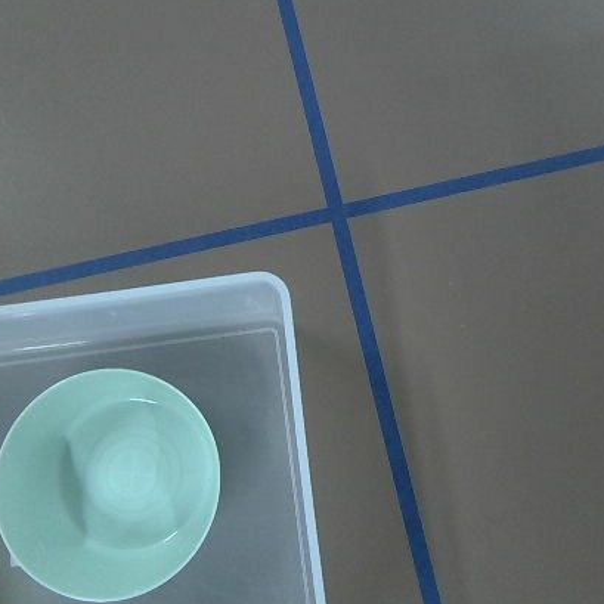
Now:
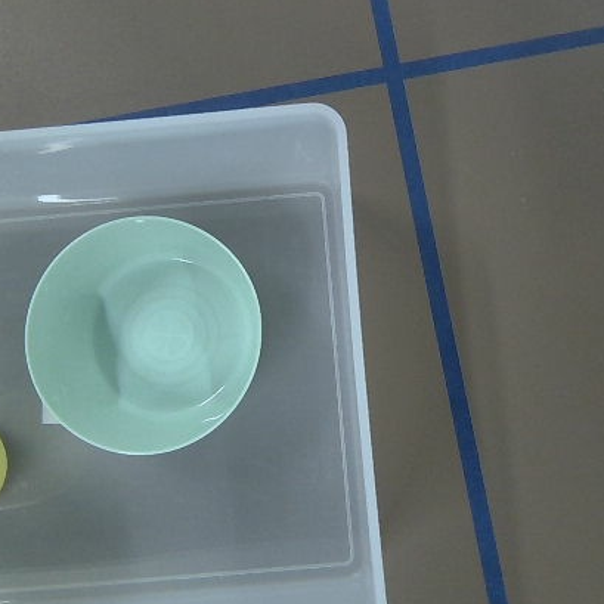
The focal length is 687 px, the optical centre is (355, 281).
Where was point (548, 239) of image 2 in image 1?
[487, 362]
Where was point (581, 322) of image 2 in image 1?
[521, 439]
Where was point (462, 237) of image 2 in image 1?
[408, 363]
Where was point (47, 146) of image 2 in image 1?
[13, 317]
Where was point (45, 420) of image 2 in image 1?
[13, 564]
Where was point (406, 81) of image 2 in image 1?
[349, 220]
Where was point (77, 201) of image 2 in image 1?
[42, 348]
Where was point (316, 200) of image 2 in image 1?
[270, 335]
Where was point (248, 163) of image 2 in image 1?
[204, 311]
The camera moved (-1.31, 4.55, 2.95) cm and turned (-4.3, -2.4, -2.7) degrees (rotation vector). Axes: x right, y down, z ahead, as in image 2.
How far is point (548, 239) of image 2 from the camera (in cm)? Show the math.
In image 1: (487, 362)
Lens distortion: small
With the camera's turn undone = (487, 362) rotated by (4.3, 2.4, 2.7) degrees = (513, 317)
Disparity in y = 317 - 239 = 78 px
Pixels from centre = 317 - 281 = 36 px
Depth = (focal length * move down - pixels from centre * move ahead) / disparity = (687 * 4.55 - 36 * 2.95) / 78 = (3125.85 - 106.2) / 78 = 3019.65 / 78 = 38.7 cm
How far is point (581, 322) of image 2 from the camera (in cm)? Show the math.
In image 1: (521, 439)
Lens distortion: small
With the camera's turn undone = (521, 439) rotated by (4.3, 2.4, 2.7) degrees = (543, 395)
Disparity in y = 395 - 322 = 73 px
Pixels from centre = 395 - 281 = 114 px
Depth = (focal length * move down - pixels from centre * move ahead) / disparity = (687 * 4.55 - 114 * 2.95) / 73 = (3125.85 - 336.3) / 73 = 2789.55 / 73 = 38.2 cm
